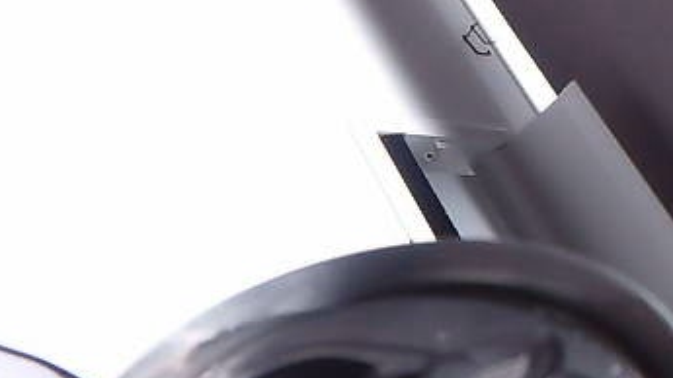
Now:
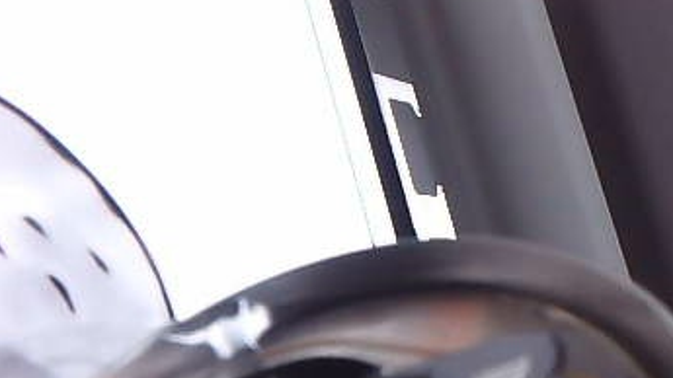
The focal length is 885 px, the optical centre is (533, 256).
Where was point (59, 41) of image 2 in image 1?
[173, 301]
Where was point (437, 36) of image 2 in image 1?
[527, 192]
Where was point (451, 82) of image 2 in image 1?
[550, 229]
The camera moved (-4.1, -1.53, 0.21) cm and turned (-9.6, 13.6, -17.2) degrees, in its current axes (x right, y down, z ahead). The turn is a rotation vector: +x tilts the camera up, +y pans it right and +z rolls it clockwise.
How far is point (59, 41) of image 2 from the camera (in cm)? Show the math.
In image 1: (173, 301)
Lens distortion: small
With the camera's turn undone = (173, 301) rotated by (9.6, -13.6, 17.2) degrees = (-83, -12)
Disparity in x = -83 − 59 = -142 px
Pixels from centre = -83 − 533 = -616 px
Depth = (focal length × move right − pixels from centre × move ahead) ÷ disparity = (885 × (-4.1) − (-616) × 0.21) ÷ (-142) = (-3628.5 − (-129.36)) ÷ (-142) = -3499.14 ÷ (-142) = 24.6 cm
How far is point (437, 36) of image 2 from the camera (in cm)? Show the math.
In image 1: (527, 192)
Lens distortion: small
With the camera's turn undone = (527, 192) rotated by (9.6, -13.6, 17.2) degrees = (356, 6)
Disparity in x = 356 − 437 = -81 px
Pixels from centre = 356 − 533 = -177 px
Depth = (focal length × move right − pixels from centre × move ahead) ÷ disparity = (885 × (-4.1) − (-177) × 0.21) ÷ (-81) = (-3628.5 − (-37.17)) ÷ (-81) = -3591.33 ÷ (-81) = 44.3 cm
